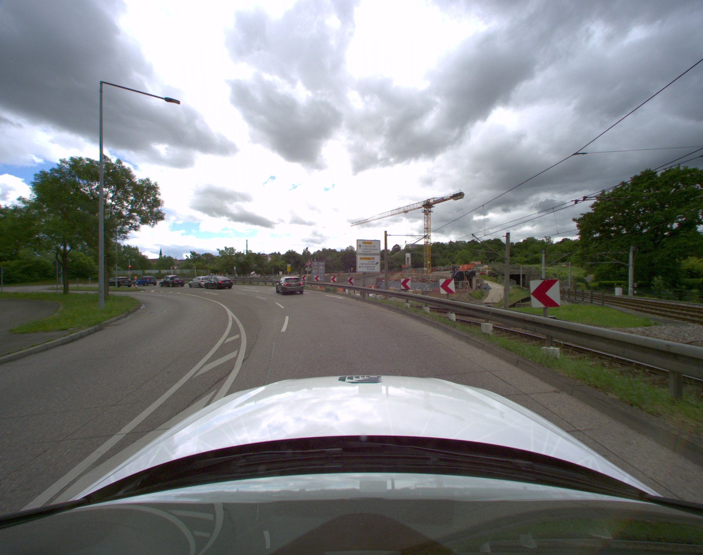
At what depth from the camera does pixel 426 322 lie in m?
8.61

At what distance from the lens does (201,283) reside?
35.4 meters

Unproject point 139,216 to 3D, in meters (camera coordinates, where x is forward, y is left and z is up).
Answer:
(17.59, 14.48, 3.93)

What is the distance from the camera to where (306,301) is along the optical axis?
16328 millimetres

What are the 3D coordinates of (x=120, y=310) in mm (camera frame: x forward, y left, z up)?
(12261, 10984, -1597)

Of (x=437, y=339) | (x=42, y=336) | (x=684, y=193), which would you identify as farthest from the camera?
(x=684, y=193)

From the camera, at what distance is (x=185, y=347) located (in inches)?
243

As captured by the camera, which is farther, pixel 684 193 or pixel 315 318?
pixel 684 193

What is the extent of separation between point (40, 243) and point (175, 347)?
2473 centimetres

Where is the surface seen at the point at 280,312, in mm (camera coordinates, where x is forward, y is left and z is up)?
(11607, 3350, -1589)

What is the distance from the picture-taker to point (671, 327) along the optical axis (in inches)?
457

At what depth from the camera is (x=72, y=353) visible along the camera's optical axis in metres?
6.05

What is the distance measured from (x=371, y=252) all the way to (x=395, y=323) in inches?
433

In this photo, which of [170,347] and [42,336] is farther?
[42,336]

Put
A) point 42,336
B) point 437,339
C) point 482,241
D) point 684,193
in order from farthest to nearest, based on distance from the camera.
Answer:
point 684,193
point 482,241
point 42,336
point 437,339

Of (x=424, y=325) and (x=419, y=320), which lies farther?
(x=419, y=320)

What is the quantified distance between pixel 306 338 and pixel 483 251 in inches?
696

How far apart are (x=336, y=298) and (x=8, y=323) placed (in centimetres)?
1395

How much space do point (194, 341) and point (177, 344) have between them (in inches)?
13.7

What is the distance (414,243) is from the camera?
63.7 feet

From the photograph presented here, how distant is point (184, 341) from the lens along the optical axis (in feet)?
22.0

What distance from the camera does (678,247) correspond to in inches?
1372

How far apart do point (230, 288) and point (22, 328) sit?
24.8 meters
